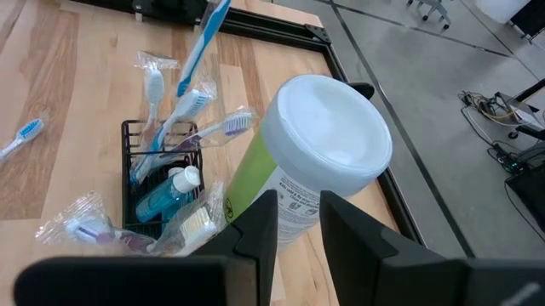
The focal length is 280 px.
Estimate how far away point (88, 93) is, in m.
0.392
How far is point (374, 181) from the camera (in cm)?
50.2
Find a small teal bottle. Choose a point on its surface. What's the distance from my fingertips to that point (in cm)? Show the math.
Where the fingertips would meet: pixel (299, 200), depth: about 10.9 cm
Small teal bottle: pixel (167, 195), depth: about 28.7 cm
Ahead = object depth - fingertip depth = 28.7 - 10.9 = 17.8 cm
Right of the fingertips: about -12.0 cm
Down from the fingertips: about 2.4 cm
Distance = sqrt(ahead^2 + right^2 + down^2) = sqrt(17.8^2 + (-12.0)^2 + 2.4^2) = 21.6 cm
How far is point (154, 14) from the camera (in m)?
0.516
